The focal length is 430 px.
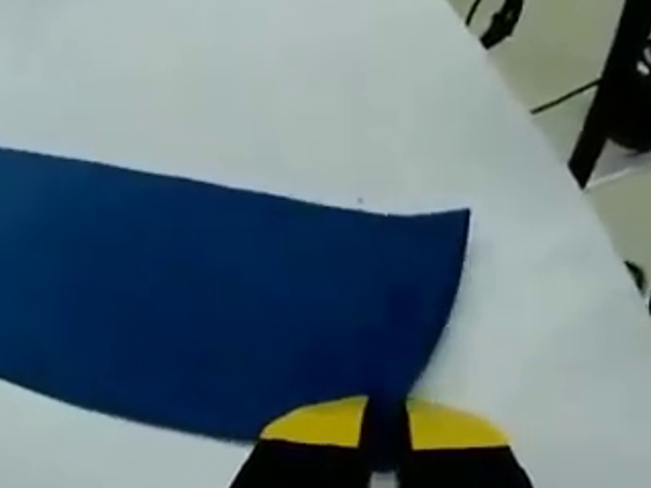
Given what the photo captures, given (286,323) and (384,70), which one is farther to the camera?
(384,70)

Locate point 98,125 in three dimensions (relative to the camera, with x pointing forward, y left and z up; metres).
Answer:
(0.230, 0.139, 0.067)

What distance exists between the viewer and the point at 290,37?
0.246 metres

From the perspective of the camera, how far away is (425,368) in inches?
5.02

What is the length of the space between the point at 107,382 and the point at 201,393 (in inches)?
1.38

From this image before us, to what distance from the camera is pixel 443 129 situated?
7.22 inches

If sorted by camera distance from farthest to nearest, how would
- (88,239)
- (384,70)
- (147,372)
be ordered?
(384,70), (88,239), (147,372)

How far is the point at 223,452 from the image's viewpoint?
0.109 metres

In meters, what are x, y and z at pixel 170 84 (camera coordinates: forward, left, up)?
(0.238, 0.097, 0.093)

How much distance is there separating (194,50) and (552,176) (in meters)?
0.230

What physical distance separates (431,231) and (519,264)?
3.4 centimetres

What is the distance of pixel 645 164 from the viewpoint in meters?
1.018

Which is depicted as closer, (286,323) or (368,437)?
(368,437)

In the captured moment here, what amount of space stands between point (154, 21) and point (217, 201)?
0.231m

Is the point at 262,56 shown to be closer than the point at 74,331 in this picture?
No

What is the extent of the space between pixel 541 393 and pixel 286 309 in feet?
0.269

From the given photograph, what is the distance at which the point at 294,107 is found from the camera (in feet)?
0.678

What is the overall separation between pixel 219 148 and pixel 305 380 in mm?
126

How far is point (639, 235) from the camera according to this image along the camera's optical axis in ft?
3.039

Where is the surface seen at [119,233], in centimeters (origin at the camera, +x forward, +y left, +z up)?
(15.6, 8.1, 0.2)

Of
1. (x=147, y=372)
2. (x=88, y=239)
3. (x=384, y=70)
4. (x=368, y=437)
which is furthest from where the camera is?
(x=384, y=70)

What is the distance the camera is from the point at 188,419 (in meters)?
0.113

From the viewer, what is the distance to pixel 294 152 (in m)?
0.189
